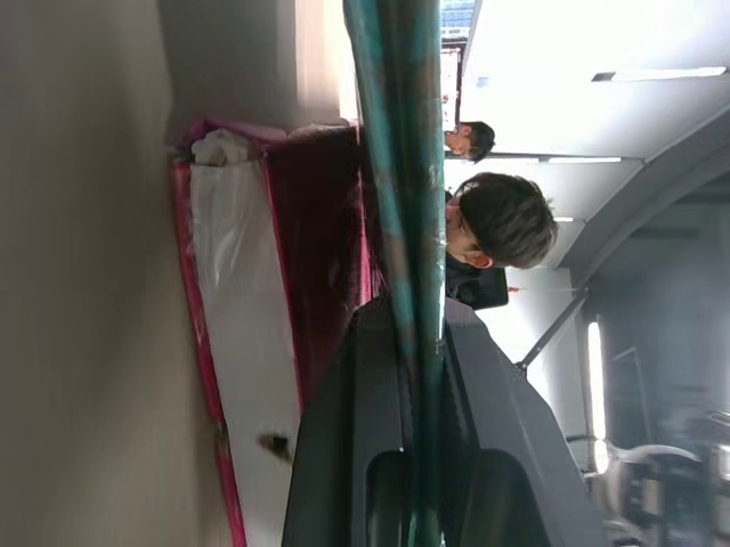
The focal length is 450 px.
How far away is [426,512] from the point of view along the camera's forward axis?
7.1cm

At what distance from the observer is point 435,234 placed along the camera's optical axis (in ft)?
0.214

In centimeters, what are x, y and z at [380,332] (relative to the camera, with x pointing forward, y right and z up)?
(7.3, 0.2, -0.9)

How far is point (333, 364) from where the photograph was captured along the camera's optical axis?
6.9 centimetres

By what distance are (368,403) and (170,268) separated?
0.159 feet

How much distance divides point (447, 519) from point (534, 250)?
3.122 ft

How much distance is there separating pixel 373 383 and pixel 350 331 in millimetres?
11

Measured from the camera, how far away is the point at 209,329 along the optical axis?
0.313 ft

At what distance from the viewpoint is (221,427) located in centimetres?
10.5

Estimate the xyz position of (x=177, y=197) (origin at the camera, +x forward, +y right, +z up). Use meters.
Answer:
(0.086, -0.036, 0.015)

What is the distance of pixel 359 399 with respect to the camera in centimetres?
6.4

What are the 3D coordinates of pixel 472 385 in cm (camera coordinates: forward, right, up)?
(6.5, 1.6, -1.6)

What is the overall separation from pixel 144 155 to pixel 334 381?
0.173 feet

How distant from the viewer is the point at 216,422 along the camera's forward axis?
104 millimetres

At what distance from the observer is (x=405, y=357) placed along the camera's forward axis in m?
0.071

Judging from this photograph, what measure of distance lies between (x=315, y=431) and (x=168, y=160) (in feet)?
0.188

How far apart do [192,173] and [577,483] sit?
0.269 feet

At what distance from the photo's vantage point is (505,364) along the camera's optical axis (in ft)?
0.225
